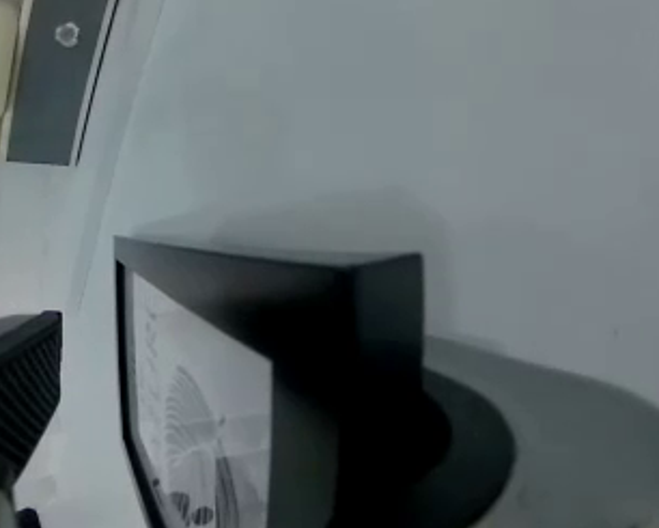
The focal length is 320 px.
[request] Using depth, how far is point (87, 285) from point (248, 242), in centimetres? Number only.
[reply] 23.4
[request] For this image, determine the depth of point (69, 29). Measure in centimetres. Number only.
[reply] 13.6
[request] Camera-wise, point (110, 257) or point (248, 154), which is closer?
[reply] point (248, 154)
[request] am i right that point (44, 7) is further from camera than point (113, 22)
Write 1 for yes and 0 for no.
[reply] 0
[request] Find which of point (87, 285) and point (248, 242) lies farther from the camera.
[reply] point (87, 285)
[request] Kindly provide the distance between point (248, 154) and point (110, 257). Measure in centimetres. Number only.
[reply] 16.9
